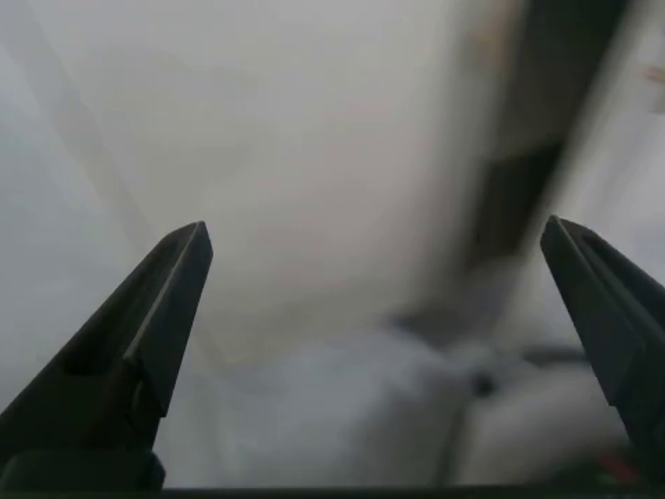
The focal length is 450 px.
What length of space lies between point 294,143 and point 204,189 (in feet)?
0.311

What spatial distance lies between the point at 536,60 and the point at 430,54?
127 millimetres

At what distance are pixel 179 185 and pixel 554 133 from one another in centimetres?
43.5

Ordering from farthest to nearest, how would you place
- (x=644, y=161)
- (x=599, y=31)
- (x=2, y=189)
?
1. (x=644, y=161)
2. (x=599, y=31)
3. (x=2, y=189)

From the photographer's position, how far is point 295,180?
0.456 metres

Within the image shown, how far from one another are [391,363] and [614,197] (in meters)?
0.476

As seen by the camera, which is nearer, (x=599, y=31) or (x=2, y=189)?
(x=2, y=189)

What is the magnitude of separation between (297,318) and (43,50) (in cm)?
45.4

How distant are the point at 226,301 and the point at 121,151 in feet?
0.834

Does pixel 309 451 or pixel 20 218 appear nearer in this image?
pixel 20 218

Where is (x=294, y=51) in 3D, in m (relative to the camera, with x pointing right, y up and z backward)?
(-0.030, 0.154, -0.354)

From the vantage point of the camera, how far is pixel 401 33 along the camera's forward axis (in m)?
0.373

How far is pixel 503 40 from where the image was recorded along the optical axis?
41.1cm

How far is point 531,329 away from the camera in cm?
87.8

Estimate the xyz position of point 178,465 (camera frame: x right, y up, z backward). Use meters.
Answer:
(-0.195, -0.272, -0.568)

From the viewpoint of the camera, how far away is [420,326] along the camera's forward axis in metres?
0.898

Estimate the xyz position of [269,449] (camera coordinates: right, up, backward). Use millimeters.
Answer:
(-106, -337, -756)

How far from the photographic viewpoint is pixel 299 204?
1.588 feet

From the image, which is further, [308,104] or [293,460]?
[293,460]

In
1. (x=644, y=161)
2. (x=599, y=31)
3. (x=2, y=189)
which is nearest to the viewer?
(x=2, y=189)

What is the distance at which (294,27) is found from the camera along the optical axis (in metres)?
0.339

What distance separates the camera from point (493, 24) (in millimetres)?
395

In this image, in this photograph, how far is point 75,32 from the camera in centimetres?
29.7
